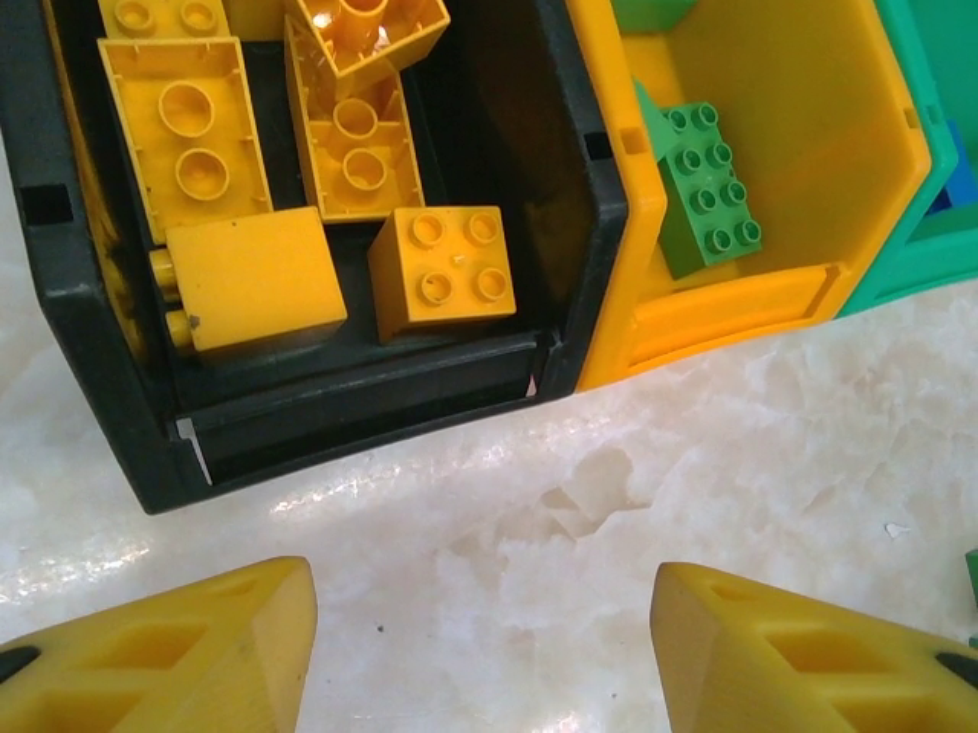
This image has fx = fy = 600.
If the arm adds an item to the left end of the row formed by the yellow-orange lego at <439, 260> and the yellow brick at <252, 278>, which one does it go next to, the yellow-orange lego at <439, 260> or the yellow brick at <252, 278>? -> the yellow brick
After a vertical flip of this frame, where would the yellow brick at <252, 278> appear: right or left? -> left
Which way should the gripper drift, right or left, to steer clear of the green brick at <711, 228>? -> left
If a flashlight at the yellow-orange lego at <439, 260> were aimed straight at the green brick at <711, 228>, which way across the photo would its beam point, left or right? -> right
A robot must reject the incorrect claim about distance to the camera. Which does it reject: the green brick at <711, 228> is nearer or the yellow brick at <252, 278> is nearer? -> the green brick is nearer
